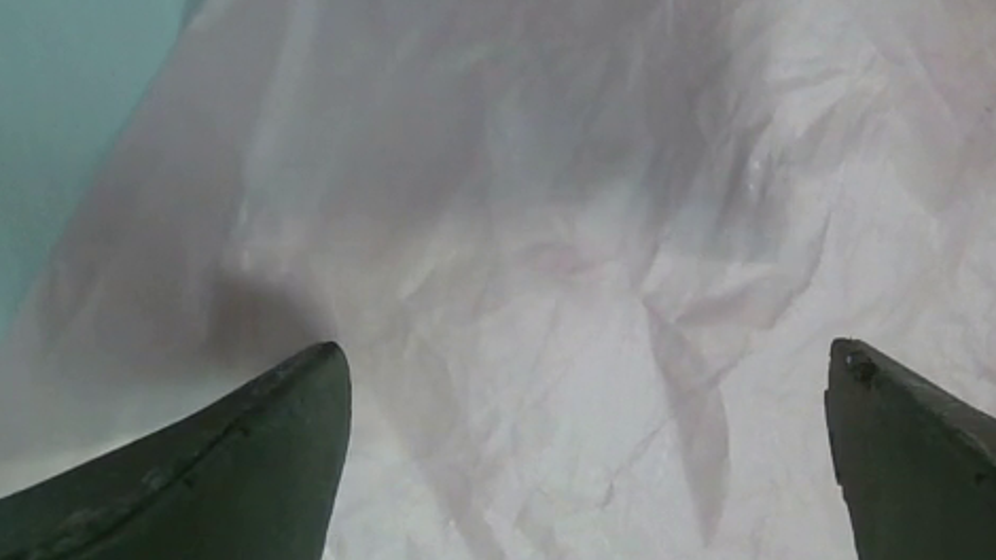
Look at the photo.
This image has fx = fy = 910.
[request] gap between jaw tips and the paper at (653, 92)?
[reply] about 0.047 m
